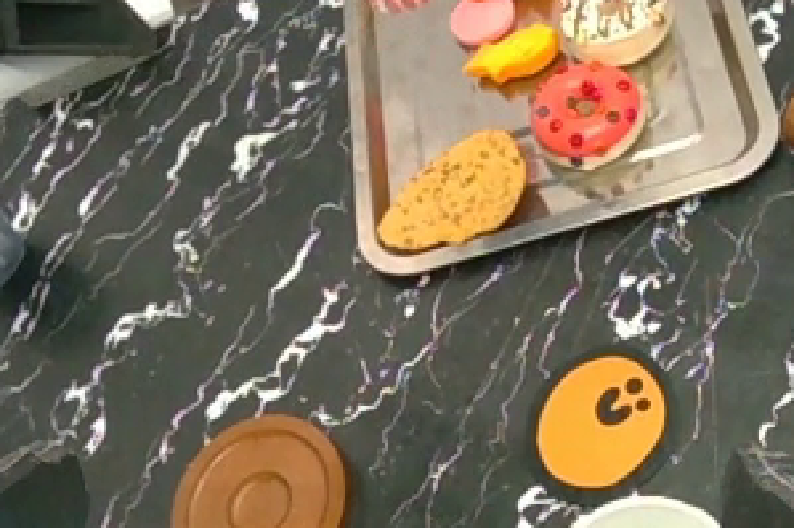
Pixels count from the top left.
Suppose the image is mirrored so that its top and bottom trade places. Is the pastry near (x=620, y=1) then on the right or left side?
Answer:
right
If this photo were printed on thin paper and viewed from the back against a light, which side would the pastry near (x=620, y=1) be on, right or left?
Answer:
left
